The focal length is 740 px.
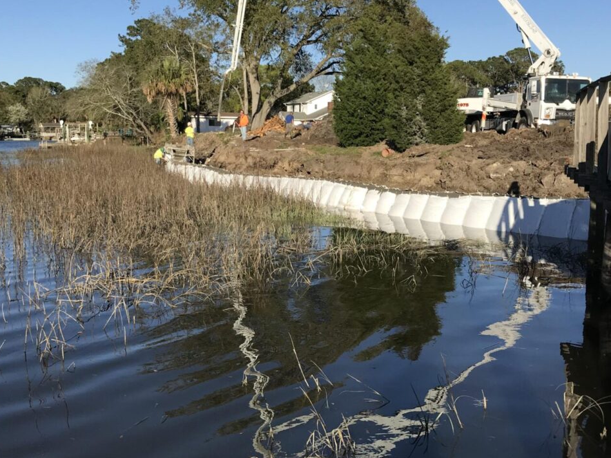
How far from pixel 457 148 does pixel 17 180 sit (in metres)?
12.4

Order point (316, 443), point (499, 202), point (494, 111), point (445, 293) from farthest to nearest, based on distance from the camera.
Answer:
1. point (494, 111)
2. point (499, 202)
3. point (445, 293)
4. point (316, 443)

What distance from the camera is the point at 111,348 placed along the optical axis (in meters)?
7.22

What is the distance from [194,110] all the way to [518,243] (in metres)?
48.3

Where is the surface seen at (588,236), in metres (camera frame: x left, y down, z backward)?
(-3.91, 0.11, -10.16)

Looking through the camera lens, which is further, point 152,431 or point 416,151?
point 416,151

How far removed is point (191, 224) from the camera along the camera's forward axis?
13831mm

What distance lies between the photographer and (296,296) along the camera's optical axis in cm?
937

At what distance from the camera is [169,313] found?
8.47 m

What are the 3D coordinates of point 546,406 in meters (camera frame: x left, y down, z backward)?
(-1.86, 1.37, -5.73)

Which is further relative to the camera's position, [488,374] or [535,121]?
[535,121]

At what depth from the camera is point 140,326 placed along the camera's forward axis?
7.96m

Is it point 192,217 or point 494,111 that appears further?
point 494,111

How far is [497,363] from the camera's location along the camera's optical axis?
6736mm

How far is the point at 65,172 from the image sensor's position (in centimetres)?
2074

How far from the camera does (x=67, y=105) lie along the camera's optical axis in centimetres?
7348

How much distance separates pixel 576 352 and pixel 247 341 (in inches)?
125

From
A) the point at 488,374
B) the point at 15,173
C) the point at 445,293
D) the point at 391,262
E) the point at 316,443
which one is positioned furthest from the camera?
the point at 15,173

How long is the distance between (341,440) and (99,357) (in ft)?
9.95

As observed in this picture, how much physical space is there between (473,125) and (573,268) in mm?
21293

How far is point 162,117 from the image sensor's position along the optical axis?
5721cm

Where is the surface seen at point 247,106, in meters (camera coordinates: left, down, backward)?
(3.37, -7.19, -43.36)

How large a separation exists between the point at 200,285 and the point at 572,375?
4755 mm
